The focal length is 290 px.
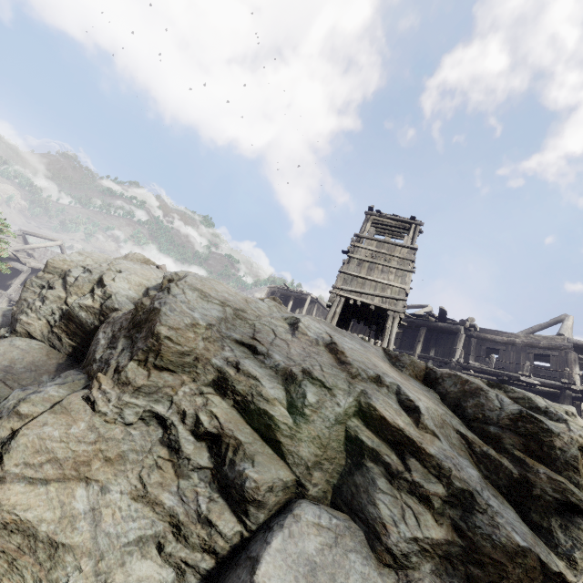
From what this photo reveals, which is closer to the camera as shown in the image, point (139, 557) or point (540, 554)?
point (139, 557)

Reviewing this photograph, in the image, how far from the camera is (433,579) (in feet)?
14.7

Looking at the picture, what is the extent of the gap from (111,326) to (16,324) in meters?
4.88

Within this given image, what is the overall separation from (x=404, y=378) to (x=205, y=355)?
5.10m

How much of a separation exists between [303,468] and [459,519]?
9.24 ft

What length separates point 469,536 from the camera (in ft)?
16.1

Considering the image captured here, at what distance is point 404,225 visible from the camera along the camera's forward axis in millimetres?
17078

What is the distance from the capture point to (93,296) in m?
9.12

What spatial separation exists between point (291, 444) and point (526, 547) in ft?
14.1

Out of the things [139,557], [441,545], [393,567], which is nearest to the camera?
[139,557]

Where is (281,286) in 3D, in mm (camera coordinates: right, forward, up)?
(-1357, 37750, 649)

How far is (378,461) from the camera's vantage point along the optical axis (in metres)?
5.42

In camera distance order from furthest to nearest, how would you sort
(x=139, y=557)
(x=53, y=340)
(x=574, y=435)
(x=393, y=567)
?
(x=53, y=340) → (x=574, y=435) → (x=393, y=567) → (x=139, y=557)

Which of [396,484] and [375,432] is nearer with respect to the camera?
[396,484]

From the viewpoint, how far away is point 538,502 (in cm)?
566

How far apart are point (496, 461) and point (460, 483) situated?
1734mm

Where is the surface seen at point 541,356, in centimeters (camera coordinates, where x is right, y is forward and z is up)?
(1448, 1688, -377)

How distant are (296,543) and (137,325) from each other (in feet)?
16.4

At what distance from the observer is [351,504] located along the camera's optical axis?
16.7ft

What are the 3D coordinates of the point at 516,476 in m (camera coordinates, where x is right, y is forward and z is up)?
(4.58, 5.95, -3.78)

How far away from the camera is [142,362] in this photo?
544cm

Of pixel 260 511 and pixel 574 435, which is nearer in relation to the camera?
pixel 260 511

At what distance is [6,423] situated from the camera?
14.7ft
